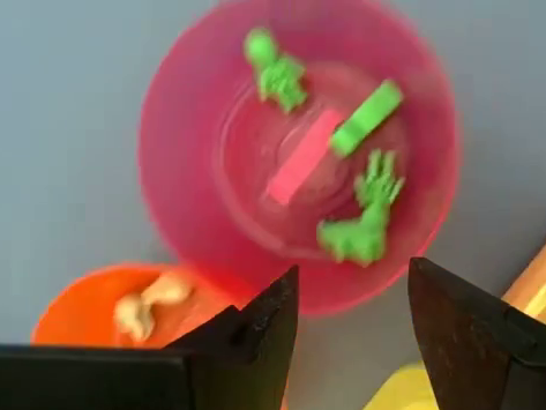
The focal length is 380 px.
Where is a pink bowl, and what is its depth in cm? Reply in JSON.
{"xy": [346, 32], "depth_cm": 14.4}
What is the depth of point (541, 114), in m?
0.160
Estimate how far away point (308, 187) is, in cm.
17.5
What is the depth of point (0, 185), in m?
0.209
